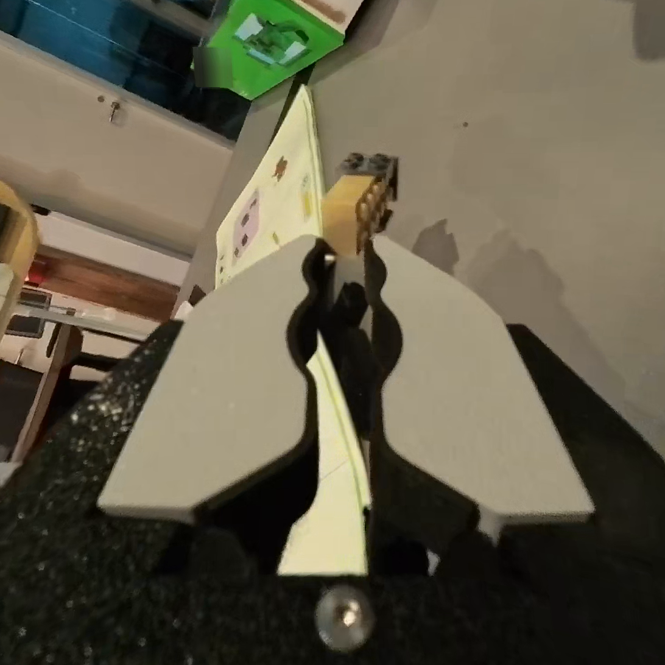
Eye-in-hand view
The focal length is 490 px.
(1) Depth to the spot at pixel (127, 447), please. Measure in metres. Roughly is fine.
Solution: ~0.07 metres
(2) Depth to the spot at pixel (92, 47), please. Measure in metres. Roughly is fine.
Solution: ~3.20 metres
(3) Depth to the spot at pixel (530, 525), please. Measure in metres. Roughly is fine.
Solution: ~0.07 metres
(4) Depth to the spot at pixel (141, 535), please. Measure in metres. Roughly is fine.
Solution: ~0.06 metres
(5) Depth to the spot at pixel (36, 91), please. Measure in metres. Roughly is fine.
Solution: ~3.11 metres
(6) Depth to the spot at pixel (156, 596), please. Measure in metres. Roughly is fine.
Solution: ~0.06 metres
